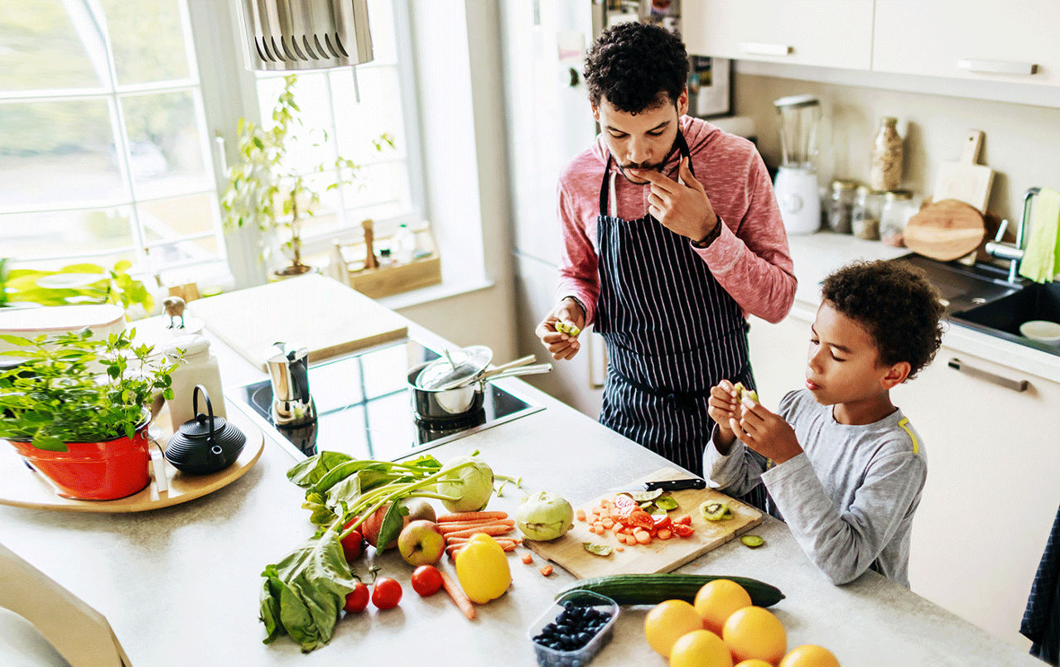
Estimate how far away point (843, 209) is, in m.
2.97
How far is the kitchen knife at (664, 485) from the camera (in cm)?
152.6
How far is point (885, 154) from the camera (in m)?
2.80
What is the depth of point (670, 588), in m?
1.25
